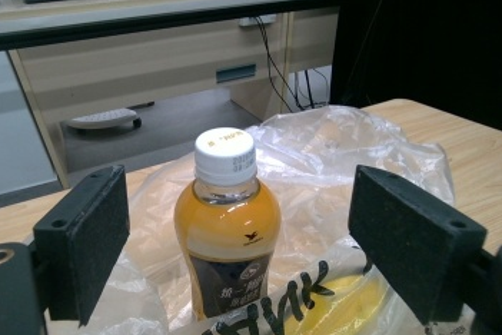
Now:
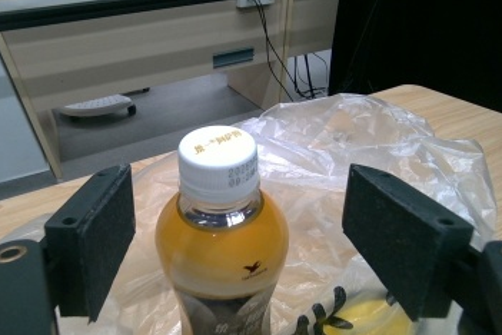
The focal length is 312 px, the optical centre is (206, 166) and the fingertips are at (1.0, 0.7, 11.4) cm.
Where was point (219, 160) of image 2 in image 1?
[226, 152]
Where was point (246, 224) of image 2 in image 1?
[247, 202]
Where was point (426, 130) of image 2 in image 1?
[401, 137]
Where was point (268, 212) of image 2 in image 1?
[264, 195]
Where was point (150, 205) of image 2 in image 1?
[164, 201]
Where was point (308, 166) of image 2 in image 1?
[300, 167]
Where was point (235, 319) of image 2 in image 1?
[238, 283]
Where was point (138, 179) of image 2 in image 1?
[152, 179]
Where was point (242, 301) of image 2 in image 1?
[243, 265]
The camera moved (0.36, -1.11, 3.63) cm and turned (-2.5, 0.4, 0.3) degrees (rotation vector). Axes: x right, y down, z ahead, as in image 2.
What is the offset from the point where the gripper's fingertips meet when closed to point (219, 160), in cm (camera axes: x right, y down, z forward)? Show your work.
Same point in image 1: (226, 152)
Lens distortion: small
Corrected for the turn = (226, 152) rotated by (2.5, -0.4, -0.3) degrees = (224, 138)
Parallax in y = 138 − 160 = -22 px
Pixels from centre = 138 − 166 = -28 px
Depth = (focal length × move down − pixels from centre × move ahead) ÷ parallax = (312 × (-1.11) − (-28) × 3.63) ÷ (-22) = (-346.32 − (-101.64)) ÷ (-22) = -244.68 ÷ (-22) = 11.1 cm
Right of the camera = (x − centre x) × depth ÷ focal length = (219 − 206) × 11.1 ÷ 312 = 0.5 cm
Down from the camera = (y − centre y) × depth ÷ focal length = (160 − 166) × 11.1 ÷ 312 = -0.2 cm
From the fingertips = (right, down, depth) − fingertips = (0.5, -0.2, 11.1) − (1.0, 0.7, 11.4) = (-0.5, -0.9, -0.3) cm
Between the fingers? yes
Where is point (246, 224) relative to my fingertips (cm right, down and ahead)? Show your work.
Same point in image 1: (247, 202)
Lens distortion: small
Corrected for the turn = (247, 202) rotated by (2.5, -0.4, -0.3) degrees = (245, 188)
Parallax in y = 188 − 224 = -36 px
Pixels from centre = 188 − 166 = 22 px
Depth = (focal length × move down − pixels from centre × move ahead) ÷ parallax = (312 × (-1.11) − 22 × 3.63) ÷ (-36) = (-346.32 − 79.86) ÷ (-36) = -426.18 ÷ (-36) = 11.8 cm
Right of the camera = (x − centre x) × depth ÷ focal length = (246 − 206) × 11.8 ÷ 312 = 1.5 cm
Down from the camera = (y − centre y) × depth ÷ focal length = (224 − 166) × 11.8 ÷ 312 = 2.2 cm
From the fingertips = (right, down, depth) − fingertips = (1.5, 2.2, 11.8) − (1.0, 0.7, 11.4) = (0.5, 1.5, 0.4) cm
Between the fingers? maybe
